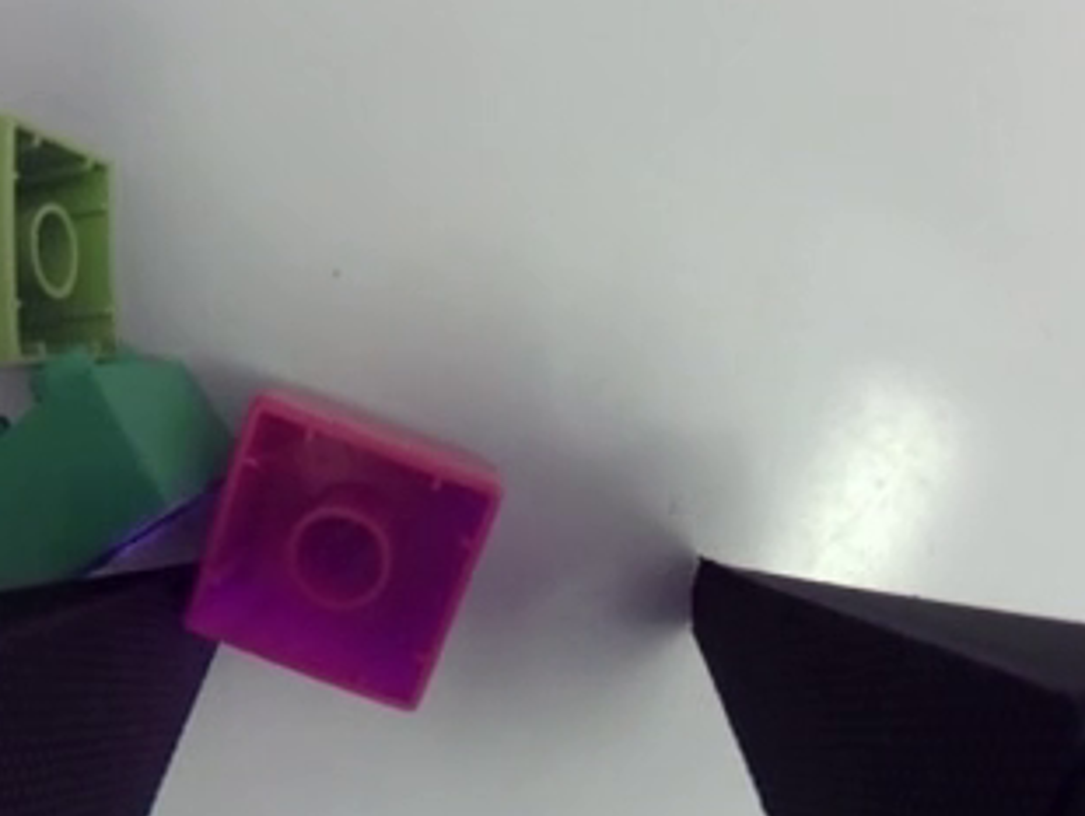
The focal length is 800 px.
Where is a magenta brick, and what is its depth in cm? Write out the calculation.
Position in the image: (344, 544)
Edge pixels: (216, 500), (465, 595)
Size in the image = √((465 - 216)² + (595 - 500)²) = 267 px
Real size ≈ 3.2 cm
Depth = focal length × real size / size in the image = 800 × 3.2 / 267 = 9.6 cm
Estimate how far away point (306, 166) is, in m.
0.113
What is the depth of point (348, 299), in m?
0.114
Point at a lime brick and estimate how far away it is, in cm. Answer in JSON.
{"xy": [12, 243], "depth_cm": 8.3}
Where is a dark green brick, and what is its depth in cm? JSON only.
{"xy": [64, 471], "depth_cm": 8.3}
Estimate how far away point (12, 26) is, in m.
0.111
